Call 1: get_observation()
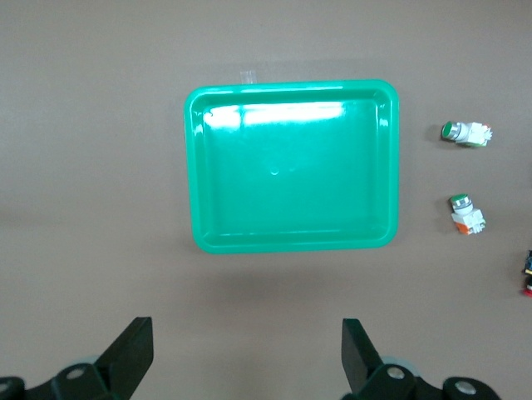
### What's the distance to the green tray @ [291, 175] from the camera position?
0.549 meters

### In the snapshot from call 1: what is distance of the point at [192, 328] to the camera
0.606 meters

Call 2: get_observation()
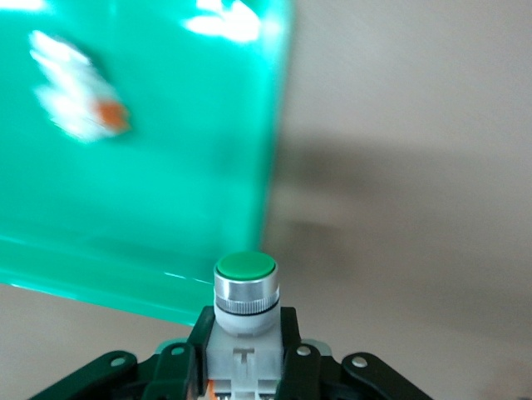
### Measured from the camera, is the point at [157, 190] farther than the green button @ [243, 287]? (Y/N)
Y

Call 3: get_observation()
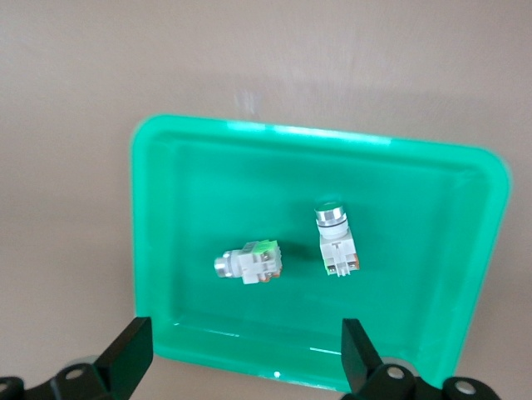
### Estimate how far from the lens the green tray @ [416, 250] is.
0.325 meters

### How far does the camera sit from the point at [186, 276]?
0.379 meters

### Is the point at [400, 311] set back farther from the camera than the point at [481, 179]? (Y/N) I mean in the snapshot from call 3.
Y

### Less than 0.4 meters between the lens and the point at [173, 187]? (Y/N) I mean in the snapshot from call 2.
Y

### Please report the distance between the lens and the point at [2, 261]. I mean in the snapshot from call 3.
0.414 meters

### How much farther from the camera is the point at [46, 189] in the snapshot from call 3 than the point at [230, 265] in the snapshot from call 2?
0.239 meters

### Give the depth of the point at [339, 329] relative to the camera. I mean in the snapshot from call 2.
0.284 meters

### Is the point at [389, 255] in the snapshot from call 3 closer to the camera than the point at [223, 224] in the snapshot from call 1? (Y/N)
Y

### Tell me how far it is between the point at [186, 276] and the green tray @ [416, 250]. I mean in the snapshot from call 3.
0.255 meters

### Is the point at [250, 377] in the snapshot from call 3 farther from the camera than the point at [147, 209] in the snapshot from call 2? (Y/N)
Y

